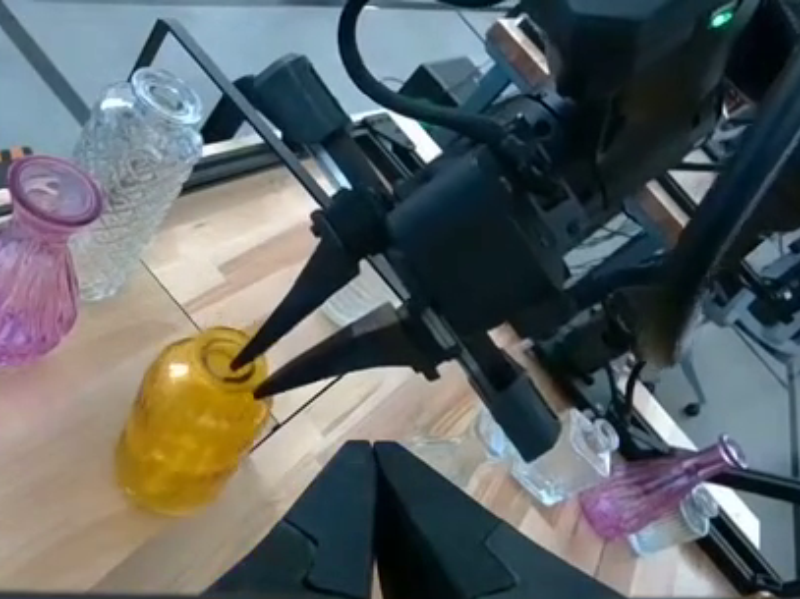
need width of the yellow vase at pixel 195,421 54 millimetres.
